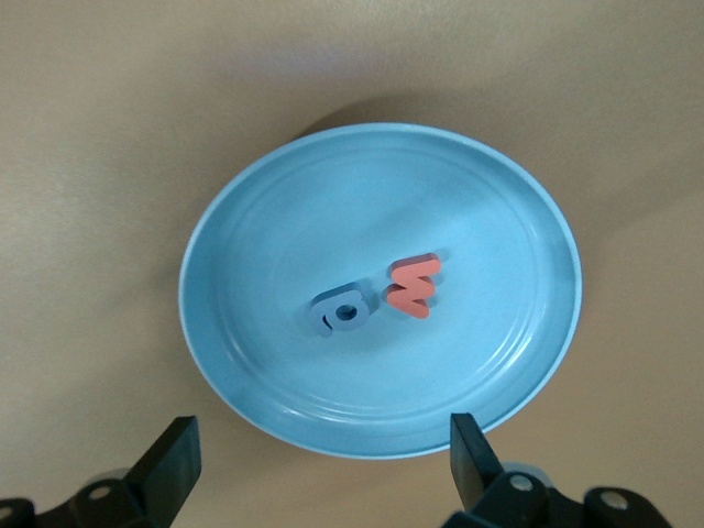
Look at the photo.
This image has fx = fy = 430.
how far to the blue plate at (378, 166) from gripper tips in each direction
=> Right by 0.9 in; up by 4.0 in; forward by 1.7 in.
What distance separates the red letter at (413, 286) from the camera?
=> 8.6 in.
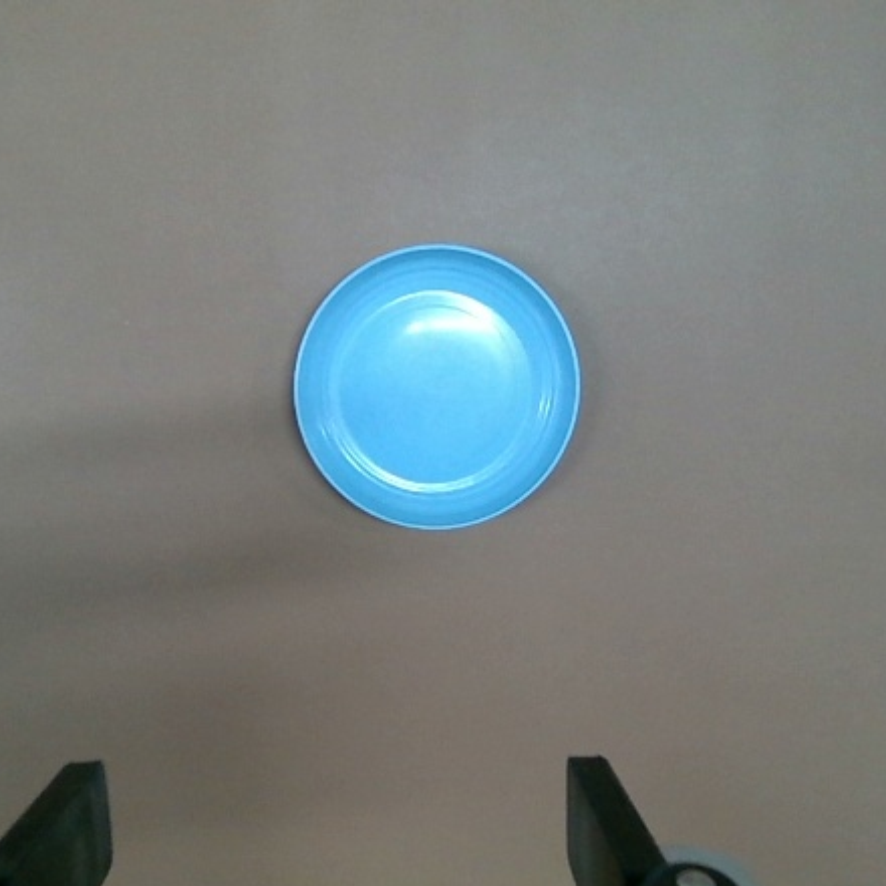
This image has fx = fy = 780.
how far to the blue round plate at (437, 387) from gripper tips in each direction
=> Right by 1.9 in; up by 3.3 in; forward by 16.0 in.
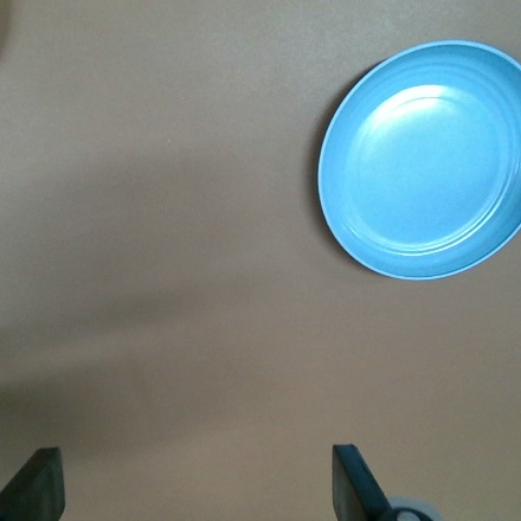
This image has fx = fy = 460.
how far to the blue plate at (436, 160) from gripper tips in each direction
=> Right by 7.7 in; up by 5.6 in; forward by 10.0 in.
